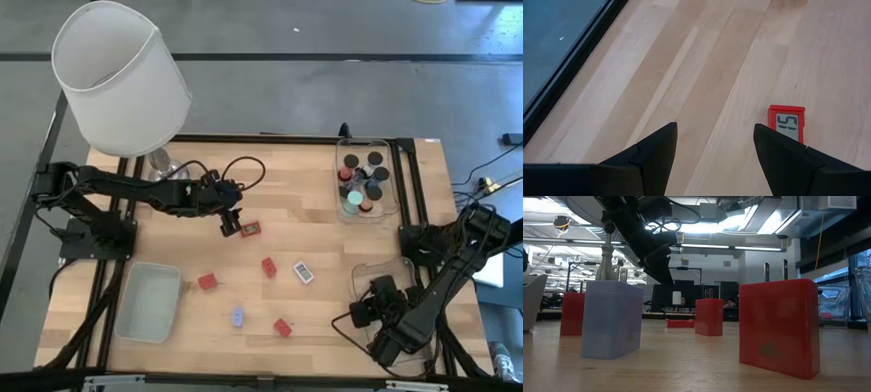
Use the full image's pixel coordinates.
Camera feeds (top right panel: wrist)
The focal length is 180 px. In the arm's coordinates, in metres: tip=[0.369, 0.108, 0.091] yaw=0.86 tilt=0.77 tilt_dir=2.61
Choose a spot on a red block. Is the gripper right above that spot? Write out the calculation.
Red block: pixel (786, 122)
Going straight down, the gripper lands at: (723, 151)
Gap right in the image ~ 0.068 m
Gap up in the image ~ 0.025 m
Image right, in the arm's axes = (cos(yaw), sin(yaw)) = (cos(0.86), sin(0.86)) = (0.652, 0.758)
Image up, in the arm's axes = (-sin(yaw), cos(yaw)) = (-0.758, 0.652)
Move = gap right * image right + gap up * image up = 0.068 * (0.652, 0.758) + 0.025 * (-0.758, 0.652) = (0.025, 0.068) m
New position = tip + move = (0.369, 0.108) + (0.025, 0.068) = (0.394, 0.176) m
Length of the move = sqrt(0.025**2 + 0.068**2) = 0.072 m
Lined up (within 0.02 m)? 0.072 >= 0.02, so no
